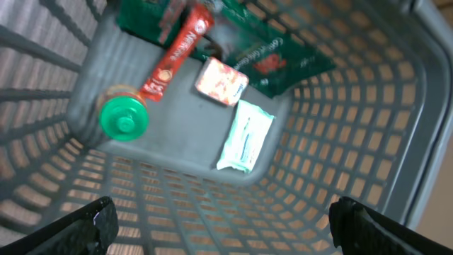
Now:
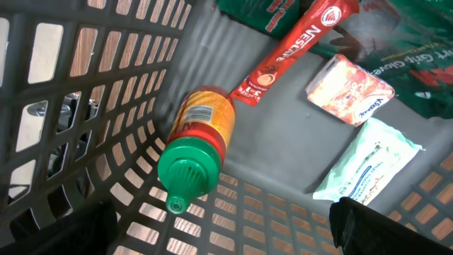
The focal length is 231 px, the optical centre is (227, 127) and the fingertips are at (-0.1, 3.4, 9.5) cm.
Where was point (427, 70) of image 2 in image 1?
[259, 62]
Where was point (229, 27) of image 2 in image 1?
[129, 40]
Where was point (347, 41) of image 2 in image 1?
[213, 45]
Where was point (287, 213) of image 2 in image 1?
[203, 188]
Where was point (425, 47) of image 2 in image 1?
[253, 46]
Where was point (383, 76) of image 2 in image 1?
[240, 70]
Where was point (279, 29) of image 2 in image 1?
[167, 39]
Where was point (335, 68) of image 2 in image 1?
[210, 64]
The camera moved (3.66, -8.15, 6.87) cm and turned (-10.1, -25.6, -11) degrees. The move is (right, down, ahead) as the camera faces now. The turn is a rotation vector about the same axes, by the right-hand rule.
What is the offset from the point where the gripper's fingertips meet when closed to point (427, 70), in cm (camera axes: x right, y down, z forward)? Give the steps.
Same point in image 1: (259, 62)
Lens distortion: small
With the camera's turn undone = (259, 62) rotated by (10.1, 25.6, 11) degrees = (409, 17)
Disparity in y = 17 − 70 = -53 px
Pixels from centre = 17 − 127 = -110 px
Depth = (focal length × move down − pixels from centre × move ahead) ÷ disparity = (231 × (-8.15) − (-110) × 6.87) ÷ (-53) = (-1882.65 − (-755.7)) ÷ (-53) = -1126.95 ÷ (-53) = 21.3 cm
Right of the camera ≈ 18.8 cm
Down from the camera ≈ -5.4 cm
From the fingertips = (right, down, depth) − fingertips = (18.8, -5.4, 21.3) − (-0.1, 3.4, 9.5) = (18.9, -8.8, 11.8) cm
Between the fingers? no
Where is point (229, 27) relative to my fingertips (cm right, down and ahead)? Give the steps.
Same point in image 1: (129, 40)
Lens distortion: small
With the camera's turn undone = (129, 40) rotated by (10.1, 25.6, 11) degrees = (256, -11)
Disparity in y = -11 − 27 = -38 px
Pixels from centre = -11 − 127 = -138 px
Depth = (focal length × move down − pixels from centre × move ahead) ÷ disparity = (231 × (-8.15) − (-138) × 6.87) ÷ (-38) = (-1882.65 − (-948.06)) ÷ (-38) = -934.59 ÷ (-38) = 24.6 cm
Right of the camera ≈ 0.3 cm
Down from the camera ≈ -10.8 cm
From the fingertips = (right, down, depth) − fingertips = (0.3, -10.8, 24.6) − (-0.1, 3.4, 9.5) = (0.4, -14.2, 15.1) cm
Between the fingers? no
